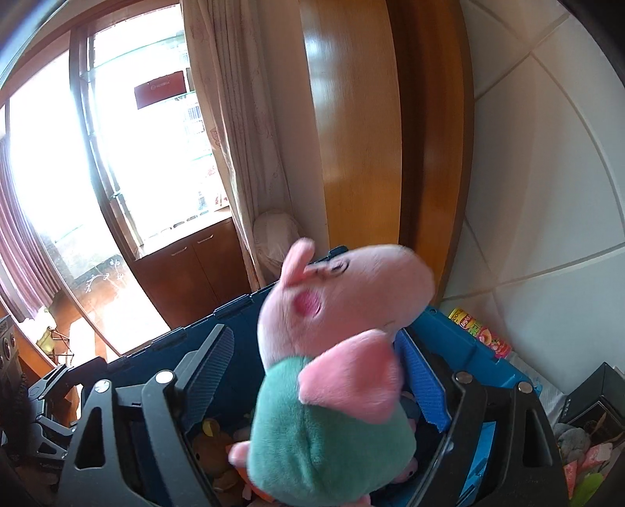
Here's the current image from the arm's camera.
Identify the one closer to the camera: point (358, 175) or point (286, 122).
Answer:
Point (358, 175) sits closer.
How much is the distance from point (402, 157) to point (358, 175)? I need it in centimetres.
Answer:
They're about 15.7 cm apart.
Estimate how far from the lens point (402, 157) is. I need it in centimetres.
Answer:
44.2 cm, roughly.
In this image, which is closer: point (176, 241) or point (358, 140)?
Answer:
Point (358, 140) is closer to the camera.
Estimate the distance from the camera to point (223, 450). I need it in centimetres.
Answer:
Roughly 31.6 cm from the viewpoint.
For the log: distance between point (176, 241) and point (156, 173)? I need it in centimetres.
Answer:
Approximately 41.9 cm.
